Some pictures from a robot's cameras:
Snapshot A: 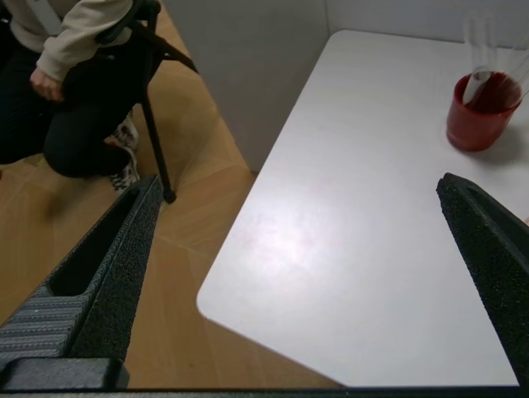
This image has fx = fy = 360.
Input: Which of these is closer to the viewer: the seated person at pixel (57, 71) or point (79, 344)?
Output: The closer one is point (79, 344).
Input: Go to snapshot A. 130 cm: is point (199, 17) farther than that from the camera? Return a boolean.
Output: False
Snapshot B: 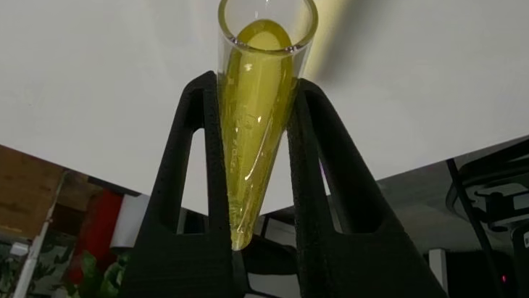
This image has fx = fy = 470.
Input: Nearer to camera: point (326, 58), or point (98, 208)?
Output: That's point (326, 58).
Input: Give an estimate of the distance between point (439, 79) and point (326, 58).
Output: roughly 5.8 cm
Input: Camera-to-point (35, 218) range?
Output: About 222.9 cm.
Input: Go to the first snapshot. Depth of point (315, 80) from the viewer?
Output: 67.2 cm from the camera.
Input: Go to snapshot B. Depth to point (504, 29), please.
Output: It's about 20.9 cm away.
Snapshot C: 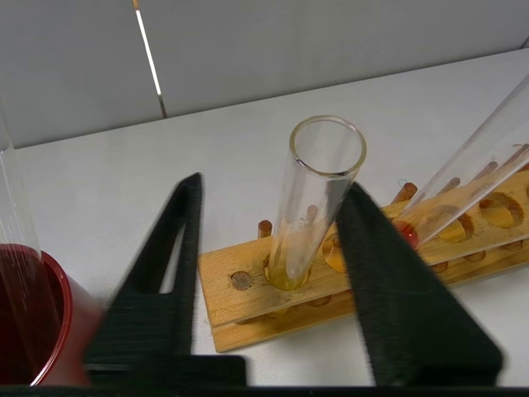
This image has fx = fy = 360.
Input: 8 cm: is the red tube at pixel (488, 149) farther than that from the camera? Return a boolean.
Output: True
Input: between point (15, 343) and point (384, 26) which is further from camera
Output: The farther one is point (384, 26).
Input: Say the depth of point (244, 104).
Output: That's 36.6 cm.
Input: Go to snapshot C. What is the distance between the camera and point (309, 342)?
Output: Maybe 24.4 cm.
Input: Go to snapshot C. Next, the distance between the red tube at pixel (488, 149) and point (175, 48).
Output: Looks like 25.3 cm.
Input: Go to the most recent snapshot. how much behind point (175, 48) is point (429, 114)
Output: I'd say 7.3 cm.
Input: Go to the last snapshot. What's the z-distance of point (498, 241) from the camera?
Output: Estimated at 19.4 cm.
